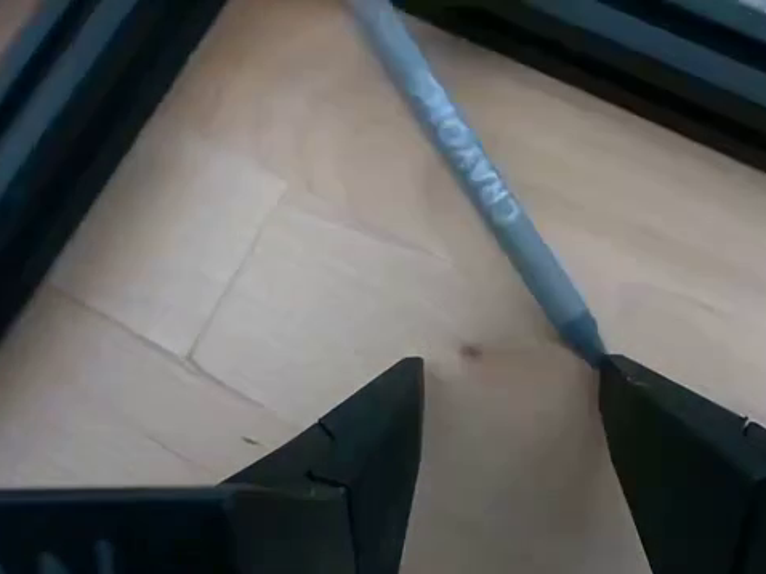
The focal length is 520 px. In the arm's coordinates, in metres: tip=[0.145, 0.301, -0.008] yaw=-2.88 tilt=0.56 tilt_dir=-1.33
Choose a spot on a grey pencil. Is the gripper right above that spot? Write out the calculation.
Grey pencil: at (465, 153)
Where the gripper would land: (507, 384)
Offset right in the image ≈ -0.010 m
Offset up in the image ≈ 0.053 m
Image right, in the arm's axes = (cos(yaw), sin(yaw)) = (cos(-2.88), sin(-2.88)) = (-0.966, -0.259)
Image up, in the arm's axes = (-sin(yaw), cos(yaw)) = (0.259, -0.966)
Move = offset right × image right + offset up × image up = -0.010 × (-0.966, -0.259) + 0.053 × (0.259, -0.966) = (0.023, -0.049) m
Goal = tip + move = (0.145, 0.301) + (0.023, -0.049) = (0.168, 0.252) m
Distance to move = √(0.023² + (-0.049)²) = 0.054 m
Lined up (within 0.02 m)? 0.054 ≥ 0.02, so no
